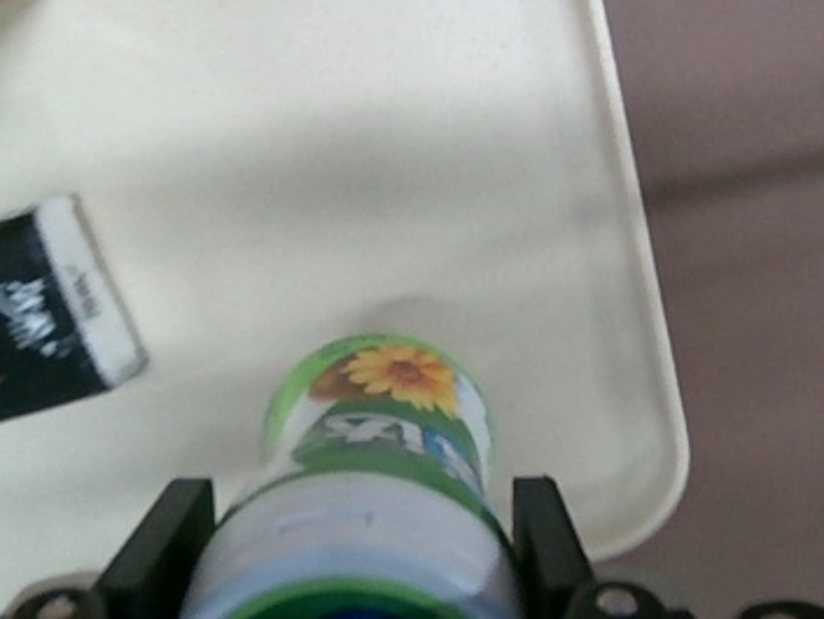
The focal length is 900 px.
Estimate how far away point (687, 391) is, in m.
0.266
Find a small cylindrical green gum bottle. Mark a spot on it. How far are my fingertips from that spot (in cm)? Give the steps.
Where the fingertips would meet: at (369, 511), depth ≈ 15.5 cm
Small cylindrical green gum bottle: at (358, 538), depth ≈ 12.1 cm
Ahead = object depth - fingertip depth = 12.1 - 15.5 = -3.4 cm
Right of the fingertips ≈ 0.1 cm
Down from the fingertips ≈ -0.8 cm
Straight-line distance = √(ahead² + right² + down²) = √((-3.4)² + 0.1² + (-0.8)²) = 3.5 cm
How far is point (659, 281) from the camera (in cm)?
25.8
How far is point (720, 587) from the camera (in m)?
0.283
